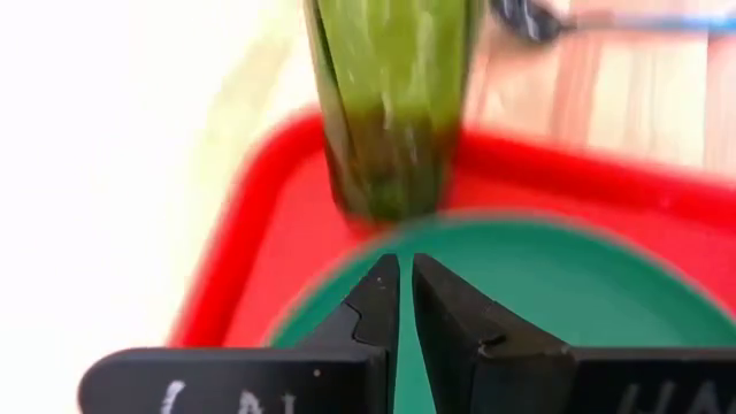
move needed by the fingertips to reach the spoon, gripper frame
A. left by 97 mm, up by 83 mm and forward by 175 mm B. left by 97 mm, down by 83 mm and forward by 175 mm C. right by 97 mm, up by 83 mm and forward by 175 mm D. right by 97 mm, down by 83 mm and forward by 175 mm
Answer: C.
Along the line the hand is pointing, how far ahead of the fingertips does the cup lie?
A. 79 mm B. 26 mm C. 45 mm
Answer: A.
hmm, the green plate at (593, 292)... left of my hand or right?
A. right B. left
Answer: A.
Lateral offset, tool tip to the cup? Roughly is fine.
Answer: left by 3 mm
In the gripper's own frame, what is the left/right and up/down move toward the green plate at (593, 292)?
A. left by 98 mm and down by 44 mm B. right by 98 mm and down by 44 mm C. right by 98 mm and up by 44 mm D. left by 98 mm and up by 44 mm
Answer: B.
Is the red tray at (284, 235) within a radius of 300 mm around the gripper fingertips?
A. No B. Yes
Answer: B.
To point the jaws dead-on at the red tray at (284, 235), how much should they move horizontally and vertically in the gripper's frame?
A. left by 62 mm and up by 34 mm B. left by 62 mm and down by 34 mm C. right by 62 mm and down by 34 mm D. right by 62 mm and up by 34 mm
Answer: B.
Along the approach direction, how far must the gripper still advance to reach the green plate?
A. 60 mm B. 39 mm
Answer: A.
